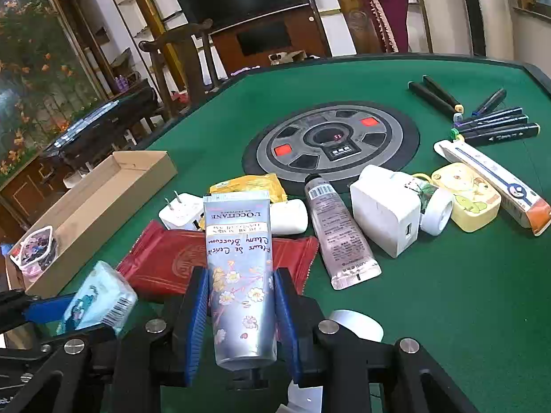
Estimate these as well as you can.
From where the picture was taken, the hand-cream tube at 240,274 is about 4.6 in away.
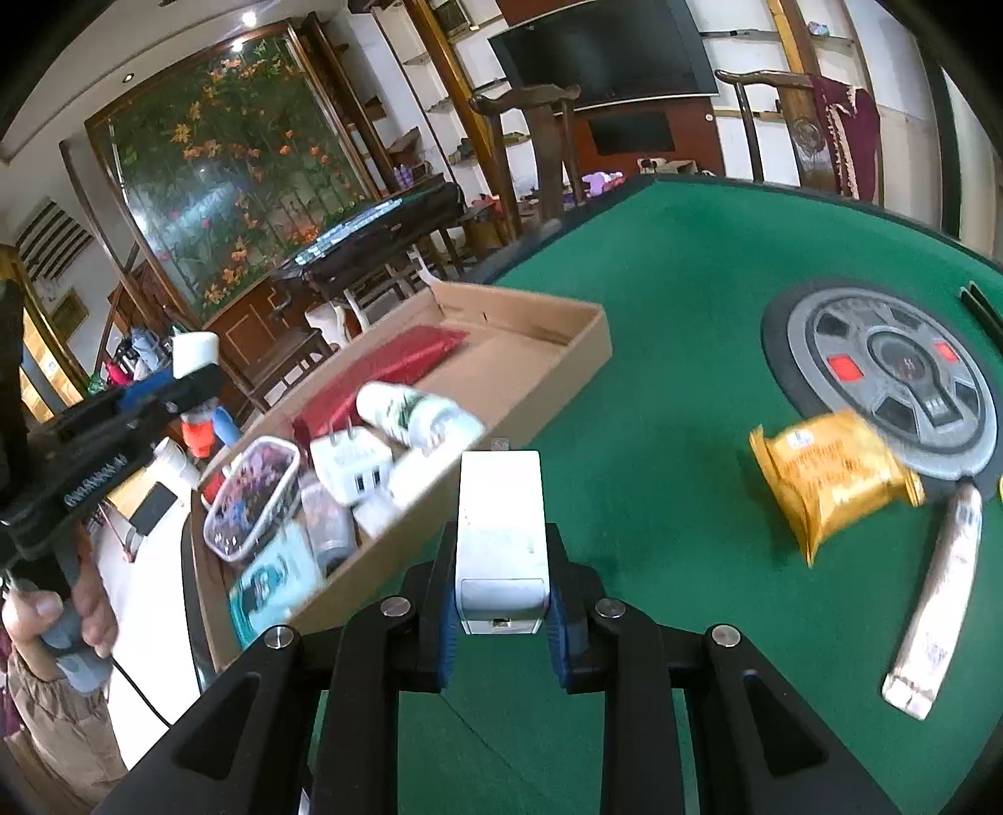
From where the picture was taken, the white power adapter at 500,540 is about 3.8 in away.
